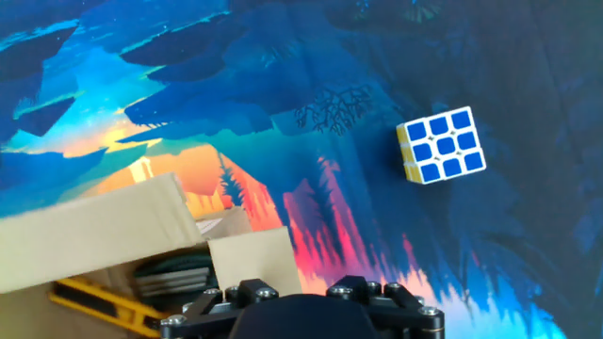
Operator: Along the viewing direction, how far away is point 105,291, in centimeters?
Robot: 41.7 centimeters
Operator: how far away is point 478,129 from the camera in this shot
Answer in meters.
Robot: 0.413 meters
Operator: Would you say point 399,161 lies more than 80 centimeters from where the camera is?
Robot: no
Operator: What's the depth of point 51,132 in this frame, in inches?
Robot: 16.8 inches
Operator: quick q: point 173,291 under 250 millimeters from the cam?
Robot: no
